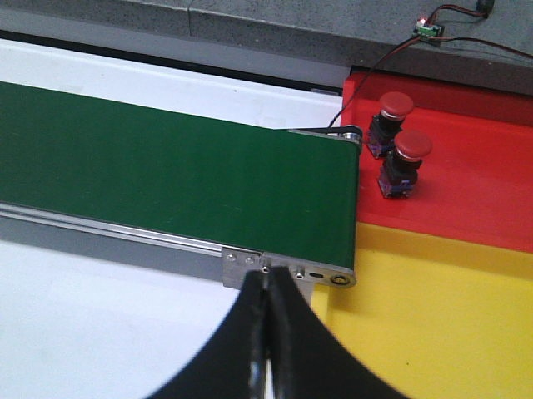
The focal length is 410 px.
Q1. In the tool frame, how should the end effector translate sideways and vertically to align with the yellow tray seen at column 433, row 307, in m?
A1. It's 0.156 metres right and 0.171 metres down.

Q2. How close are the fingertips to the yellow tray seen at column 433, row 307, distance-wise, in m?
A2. The gap is 0.327 metres.

